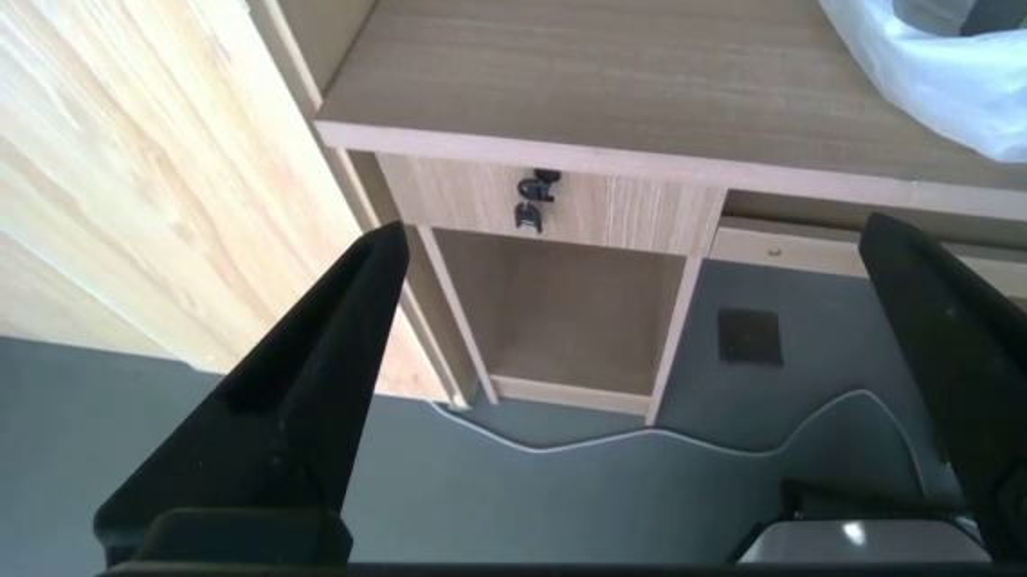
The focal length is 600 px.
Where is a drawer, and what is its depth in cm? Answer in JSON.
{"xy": [645, 215], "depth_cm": 50.3}
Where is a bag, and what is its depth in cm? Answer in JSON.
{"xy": [1018, 91], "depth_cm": 36.5}
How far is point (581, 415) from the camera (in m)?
1.026
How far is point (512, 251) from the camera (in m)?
0.993
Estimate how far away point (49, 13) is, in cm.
39.6
